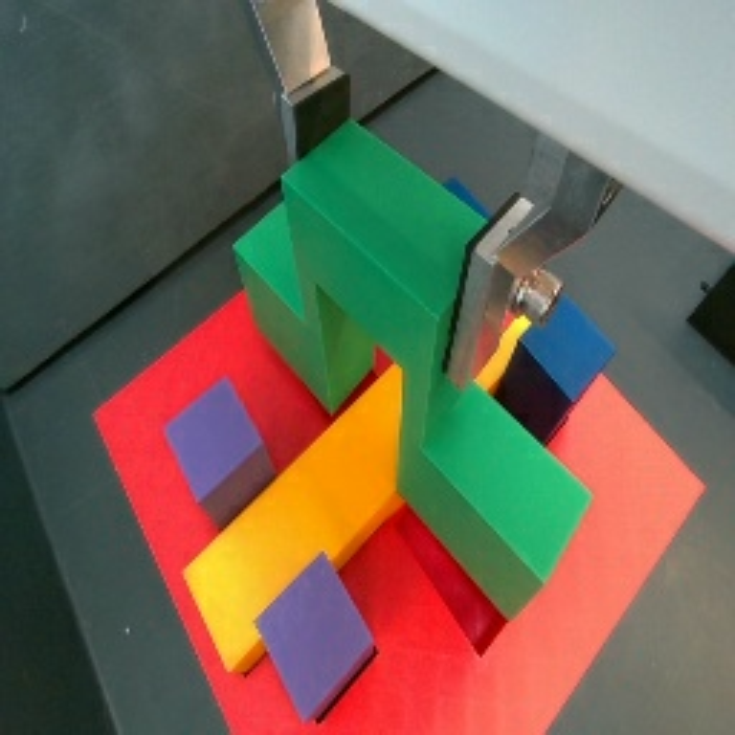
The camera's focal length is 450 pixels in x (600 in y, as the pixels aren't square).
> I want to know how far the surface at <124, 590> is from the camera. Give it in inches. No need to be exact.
About 10in from the camera.
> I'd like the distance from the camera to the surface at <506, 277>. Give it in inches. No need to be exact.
The camera is 4in from the surface at <506, 277>.
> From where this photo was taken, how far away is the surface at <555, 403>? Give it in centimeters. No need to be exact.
Somewhere near 19cm.
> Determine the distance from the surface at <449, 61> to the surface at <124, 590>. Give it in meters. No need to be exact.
That's roughly 0.28m.
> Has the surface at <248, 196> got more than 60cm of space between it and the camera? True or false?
false
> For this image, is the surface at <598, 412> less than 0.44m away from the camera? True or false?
true
